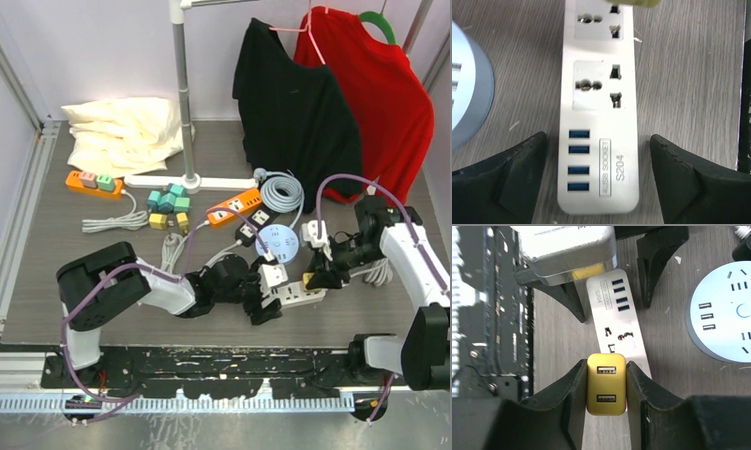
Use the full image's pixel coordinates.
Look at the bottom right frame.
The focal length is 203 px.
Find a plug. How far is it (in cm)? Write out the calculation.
Location: (606, 385)
Endpoints: (606, 415), (606, 353)
Size in pixels = 415 − 353 = 62 px
Actual size ≈ 3.9 cm
Distance = focal length × actual size / size in pixels = 203 × 3.9 / 62 = 12.8 cm
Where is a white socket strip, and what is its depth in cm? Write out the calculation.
Location: (615, 315)
Endpoints: (596, 333), (638, 322)
Size in pixels = √((638 − 596)² + (333 − 322)²) = 43 px
Actual size ≈ 4.8 cm
Distance = focal length × actual size / size in pixels = 203 × 4.8 / 43 = 22.7 cm
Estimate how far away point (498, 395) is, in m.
0.27
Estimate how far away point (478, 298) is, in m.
0.28
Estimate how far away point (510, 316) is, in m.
0.28
